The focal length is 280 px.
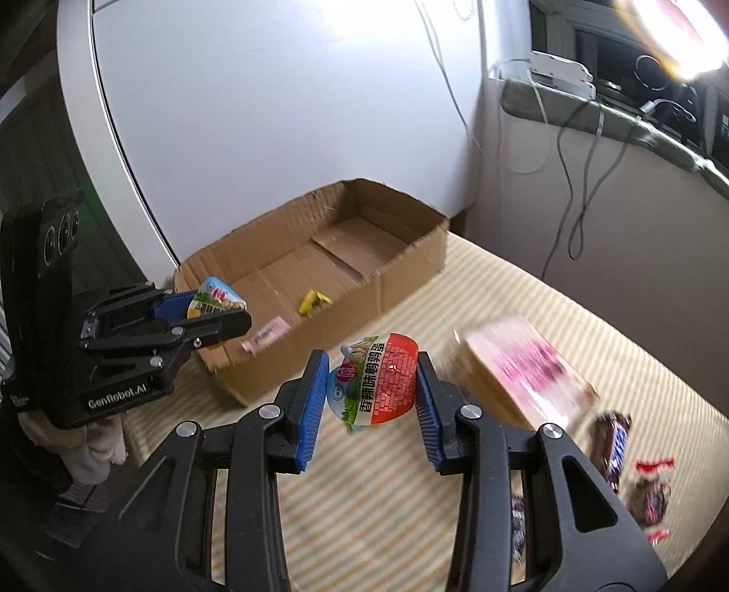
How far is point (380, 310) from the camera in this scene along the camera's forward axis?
25.6cm

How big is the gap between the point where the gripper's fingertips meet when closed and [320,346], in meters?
0.106

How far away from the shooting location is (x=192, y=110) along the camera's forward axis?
0.195 m

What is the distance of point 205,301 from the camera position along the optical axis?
162mm

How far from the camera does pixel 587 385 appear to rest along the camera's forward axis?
0.152 metres

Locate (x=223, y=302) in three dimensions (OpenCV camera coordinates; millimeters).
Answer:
(-91, 10, 164)

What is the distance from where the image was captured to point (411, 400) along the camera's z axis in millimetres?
103

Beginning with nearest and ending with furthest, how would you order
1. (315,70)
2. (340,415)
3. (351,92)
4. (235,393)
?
(340,415), (235,393), (315,70), (351,92)

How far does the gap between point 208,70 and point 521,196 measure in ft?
2.000

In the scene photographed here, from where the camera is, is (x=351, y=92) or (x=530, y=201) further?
(x=530, y=201)

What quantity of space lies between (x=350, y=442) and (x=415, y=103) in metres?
0.457

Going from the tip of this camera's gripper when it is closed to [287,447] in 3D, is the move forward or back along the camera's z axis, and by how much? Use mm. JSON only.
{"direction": "back", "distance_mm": 63}

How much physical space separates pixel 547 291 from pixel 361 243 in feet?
0.742

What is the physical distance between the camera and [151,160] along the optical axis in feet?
0.633

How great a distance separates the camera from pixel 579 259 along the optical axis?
472 mm

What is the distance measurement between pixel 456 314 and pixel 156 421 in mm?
319

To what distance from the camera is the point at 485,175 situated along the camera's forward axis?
0.573 m

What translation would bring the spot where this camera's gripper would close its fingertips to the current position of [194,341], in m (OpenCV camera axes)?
(-0.094, -0.007, 0.000)

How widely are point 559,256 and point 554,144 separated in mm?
247

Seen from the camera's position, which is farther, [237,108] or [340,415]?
[237,108]

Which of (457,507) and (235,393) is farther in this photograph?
(235,393)

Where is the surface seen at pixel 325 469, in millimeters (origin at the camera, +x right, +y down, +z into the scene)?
(-29, 131, 170)

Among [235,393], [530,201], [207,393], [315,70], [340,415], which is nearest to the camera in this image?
[340,415]

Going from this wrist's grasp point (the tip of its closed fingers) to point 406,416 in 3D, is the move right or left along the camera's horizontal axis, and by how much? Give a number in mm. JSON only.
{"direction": "right", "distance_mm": 30}

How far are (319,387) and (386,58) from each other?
409mm

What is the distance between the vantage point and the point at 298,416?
7.5 centimetres

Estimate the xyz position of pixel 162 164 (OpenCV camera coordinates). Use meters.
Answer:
(-0.200, -0.121, 0.203)
